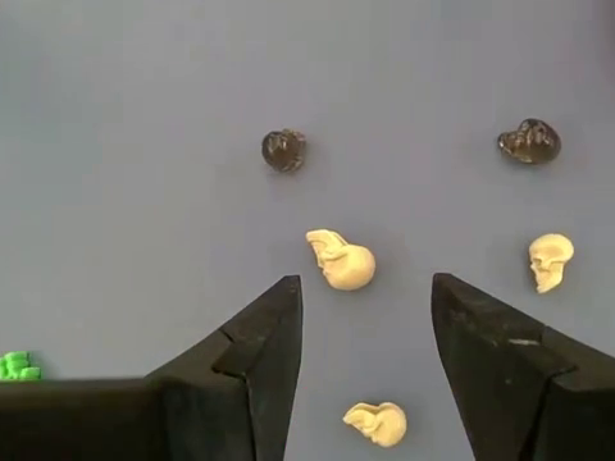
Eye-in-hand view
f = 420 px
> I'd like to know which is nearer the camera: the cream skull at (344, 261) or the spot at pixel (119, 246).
the cream skull at (344, 261)
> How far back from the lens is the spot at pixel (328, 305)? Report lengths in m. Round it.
0.19 m
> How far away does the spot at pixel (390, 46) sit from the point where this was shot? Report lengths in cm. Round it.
22 cm
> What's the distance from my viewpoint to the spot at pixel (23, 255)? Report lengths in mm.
233 mm
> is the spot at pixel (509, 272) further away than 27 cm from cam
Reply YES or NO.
NO
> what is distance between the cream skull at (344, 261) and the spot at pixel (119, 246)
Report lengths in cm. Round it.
12 cm
